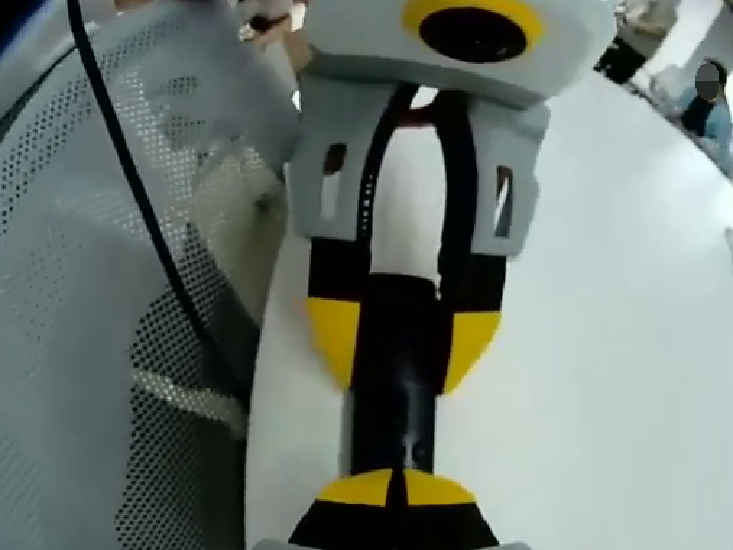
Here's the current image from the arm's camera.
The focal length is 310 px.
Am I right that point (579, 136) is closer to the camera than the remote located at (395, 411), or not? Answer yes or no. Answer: No.
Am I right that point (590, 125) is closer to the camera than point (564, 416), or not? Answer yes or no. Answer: No.
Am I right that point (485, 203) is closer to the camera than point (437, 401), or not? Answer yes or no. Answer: Yes.
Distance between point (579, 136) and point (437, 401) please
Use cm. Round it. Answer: 32 cm.
